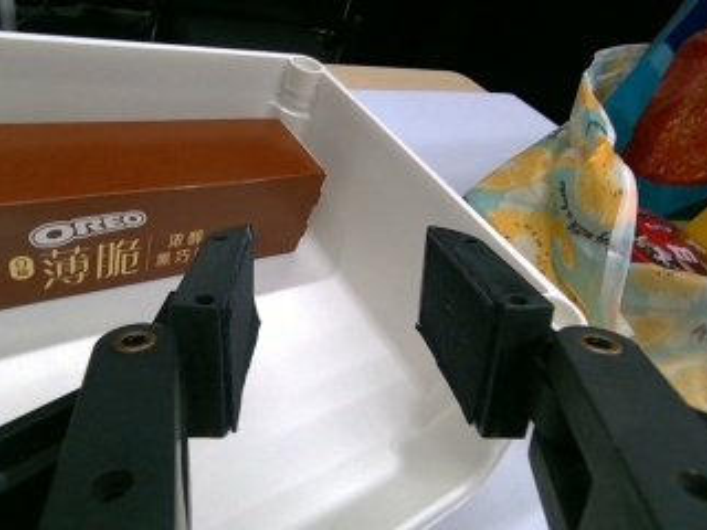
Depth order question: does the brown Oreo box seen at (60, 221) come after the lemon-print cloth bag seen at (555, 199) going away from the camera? No.
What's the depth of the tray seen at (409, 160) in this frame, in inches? About 8.4 in.
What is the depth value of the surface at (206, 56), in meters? Maybe 0.219 m.
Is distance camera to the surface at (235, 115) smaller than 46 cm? Yes.
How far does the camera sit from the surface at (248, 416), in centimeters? Maybe 18.6 cm.
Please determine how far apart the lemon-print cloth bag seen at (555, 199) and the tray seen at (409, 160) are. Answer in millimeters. approx 71 mm
